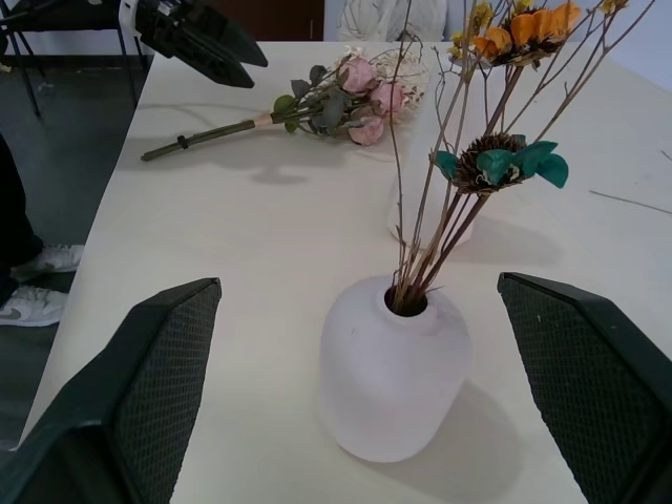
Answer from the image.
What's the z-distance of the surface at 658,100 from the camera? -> I'd estimate 23.9 inches.
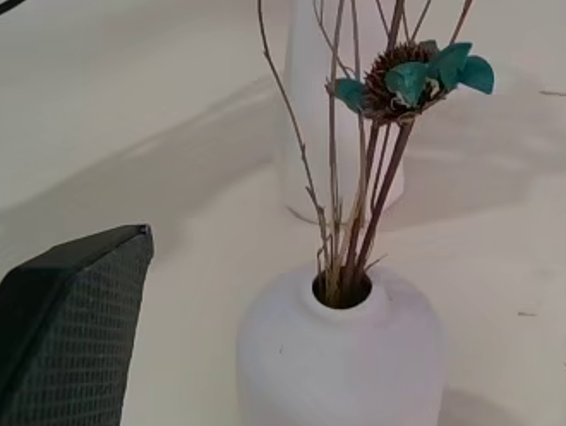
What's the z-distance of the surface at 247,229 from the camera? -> I'd estimate 15.3 inches.
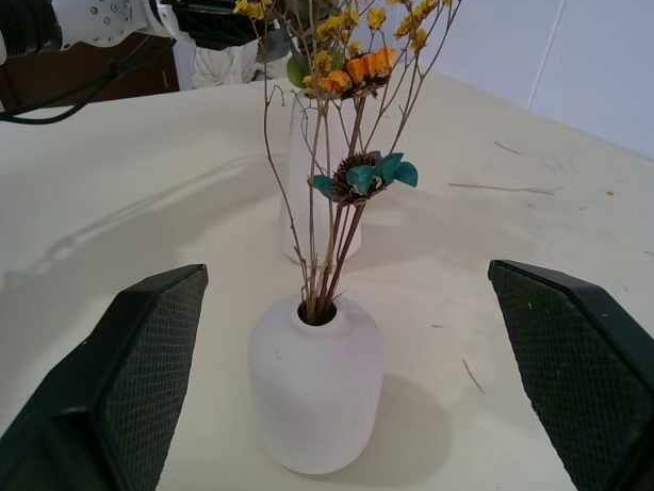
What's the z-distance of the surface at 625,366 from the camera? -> I'd estimate 2.4 inches.
